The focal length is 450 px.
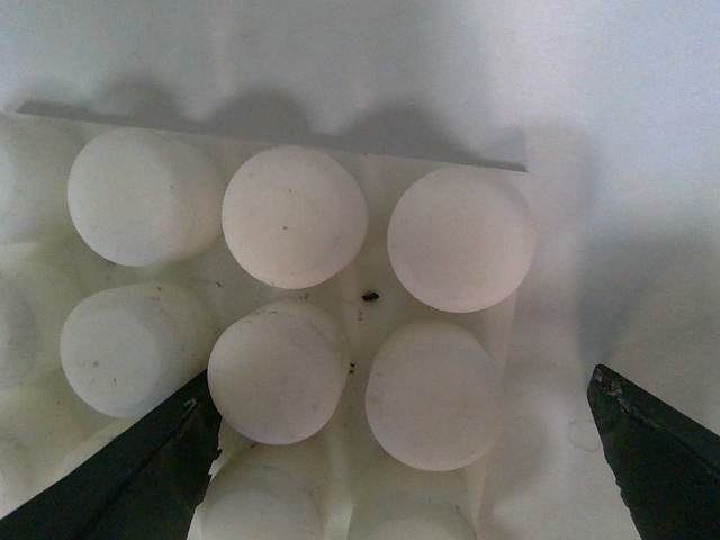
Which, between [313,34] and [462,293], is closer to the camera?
[462,293]

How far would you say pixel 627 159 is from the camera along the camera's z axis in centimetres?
9.8

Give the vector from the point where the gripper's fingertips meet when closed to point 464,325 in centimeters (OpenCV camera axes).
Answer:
(1.6, -1.1, 0.4)

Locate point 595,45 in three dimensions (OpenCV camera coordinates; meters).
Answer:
(0.051, -0.050, 0.095)

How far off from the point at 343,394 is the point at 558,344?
0.170 feet

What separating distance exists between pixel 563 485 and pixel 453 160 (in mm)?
83

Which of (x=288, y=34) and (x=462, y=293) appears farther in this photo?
(x=288, y=34)

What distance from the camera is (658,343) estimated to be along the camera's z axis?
0.337 feet

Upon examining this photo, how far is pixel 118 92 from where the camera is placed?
0.352 ft

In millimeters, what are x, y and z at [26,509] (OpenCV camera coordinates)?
(-45, 32, 60)

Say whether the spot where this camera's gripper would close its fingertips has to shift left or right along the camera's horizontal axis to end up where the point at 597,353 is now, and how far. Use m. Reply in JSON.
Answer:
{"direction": "right", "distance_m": 0.048}

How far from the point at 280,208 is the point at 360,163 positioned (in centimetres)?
2.7

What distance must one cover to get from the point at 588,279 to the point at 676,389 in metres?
0.034

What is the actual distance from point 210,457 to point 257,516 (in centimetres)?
1.5

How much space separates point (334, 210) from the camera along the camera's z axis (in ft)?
0.262

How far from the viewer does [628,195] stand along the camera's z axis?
0.325ft

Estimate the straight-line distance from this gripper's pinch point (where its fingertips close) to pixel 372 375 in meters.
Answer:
0.017

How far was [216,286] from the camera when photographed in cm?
10.4

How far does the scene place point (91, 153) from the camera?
84 mm

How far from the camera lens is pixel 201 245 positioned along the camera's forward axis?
3.81 inches

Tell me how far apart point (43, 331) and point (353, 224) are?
0.234 ft

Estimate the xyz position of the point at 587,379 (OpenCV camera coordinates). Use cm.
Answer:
(5.4, 2.5, 10.5)

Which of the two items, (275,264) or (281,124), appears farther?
(281,124)

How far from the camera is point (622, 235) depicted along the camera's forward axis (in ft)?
0.329

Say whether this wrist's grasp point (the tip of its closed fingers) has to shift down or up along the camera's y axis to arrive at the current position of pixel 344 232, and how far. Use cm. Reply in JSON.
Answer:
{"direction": "up", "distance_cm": 3.0}
